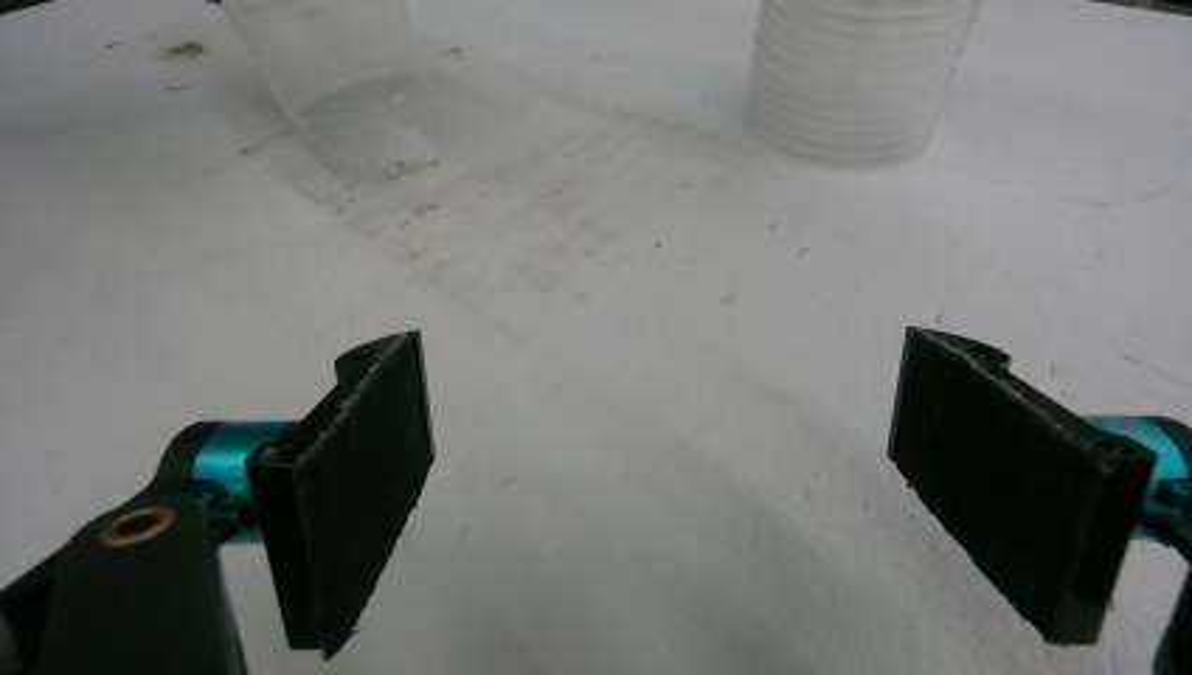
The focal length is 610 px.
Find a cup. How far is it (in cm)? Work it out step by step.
Location: (856, 57)
Edges: (752, 84), (946, 84)
Apparent size = 946 − 752 = 194 px
Actual size ≈ 6.4 cm
Distance from the camera = focal length × actual size ÷ apparent size = 610 × 6.4 ÷ 194 = 20.1 cm
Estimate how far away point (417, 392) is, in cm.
9.7
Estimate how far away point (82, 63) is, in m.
0.328
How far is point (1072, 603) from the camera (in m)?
0.068
